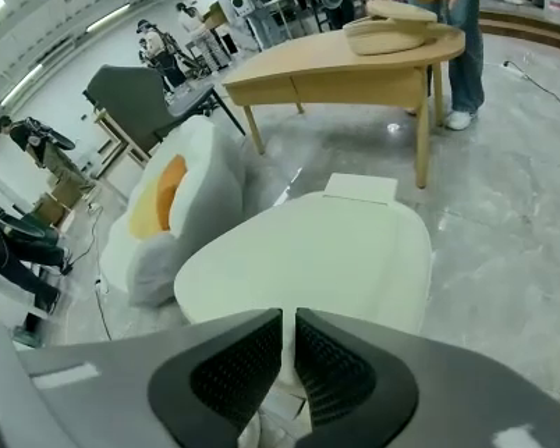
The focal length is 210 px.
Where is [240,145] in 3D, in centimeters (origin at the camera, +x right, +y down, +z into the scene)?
(-27.2, -52.8, 134.7)

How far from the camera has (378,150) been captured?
0.83m

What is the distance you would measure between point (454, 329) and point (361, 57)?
0.75m

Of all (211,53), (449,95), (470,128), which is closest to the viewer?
(470,128)

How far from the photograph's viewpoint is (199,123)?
2.454 feet

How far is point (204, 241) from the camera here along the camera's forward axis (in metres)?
0.62

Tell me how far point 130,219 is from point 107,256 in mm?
225

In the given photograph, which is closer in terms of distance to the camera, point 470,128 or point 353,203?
point 353,203

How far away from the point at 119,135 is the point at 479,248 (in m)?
1.93

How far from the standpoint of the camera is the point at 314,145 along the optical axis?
1.02m

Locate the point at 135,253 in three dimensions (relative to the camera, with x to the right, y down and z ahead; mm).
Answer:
(-445, 97, 583)

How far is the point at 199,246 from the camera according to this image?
24.15 inches

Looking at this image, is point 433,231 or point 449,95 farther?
point 449,95

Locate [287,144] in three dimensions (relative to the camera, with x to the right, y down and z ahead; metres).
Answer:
(0.041, -0.449, 1.123)

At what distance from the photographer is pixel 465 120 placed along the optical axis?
2.213 feet

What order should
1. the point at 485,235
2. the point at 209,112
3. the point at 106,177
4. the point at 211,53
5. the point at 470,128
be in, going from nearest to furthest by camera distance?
the point at 485,235
the point at 470,128
the point at 106,177
the point at 209,112
the point at 211,53

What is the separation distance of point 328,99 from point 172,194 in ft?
1.91

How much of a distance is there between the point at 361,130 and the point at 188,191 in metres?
0.85

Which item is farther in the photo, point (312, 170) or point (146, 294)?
point (312, 170)

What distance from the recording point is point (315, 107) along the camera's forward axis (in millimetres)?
1233

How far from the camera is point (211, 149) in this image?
1.987 feet

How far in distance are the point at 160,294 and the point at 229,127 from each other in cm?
141.3

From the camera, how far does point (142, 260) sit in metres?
0.58
